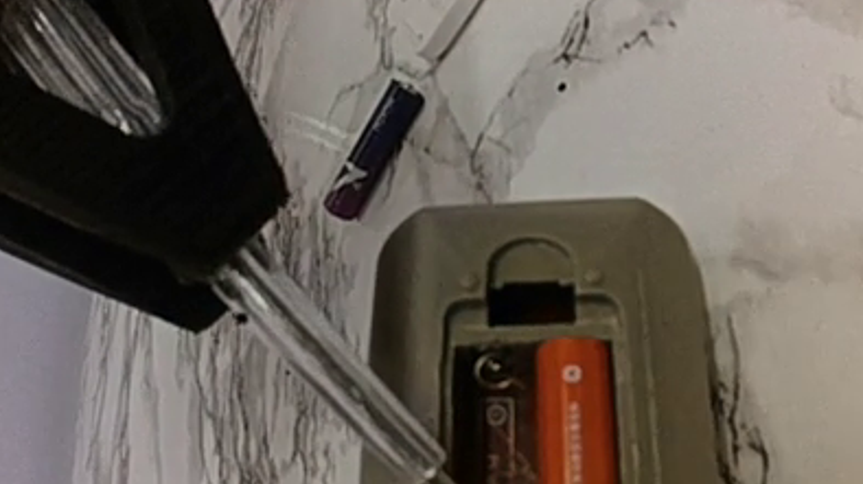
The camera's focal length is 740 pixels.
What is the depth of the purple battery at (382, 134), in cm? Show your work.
True size ~ 4.4 cm
Opposite edges: (337, 217), (411, 85)
Size in pixels = sqrt((411 - 337)**2 + (217 - 85)**2) = 151 px
Distance = focal length * true size / size in pixels = 740 * 4.4 / 151 = 21.6 cm
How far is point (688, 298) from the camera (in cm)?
10.6
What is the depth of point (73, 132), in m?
0.068
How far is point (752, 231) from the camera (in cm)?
11.3
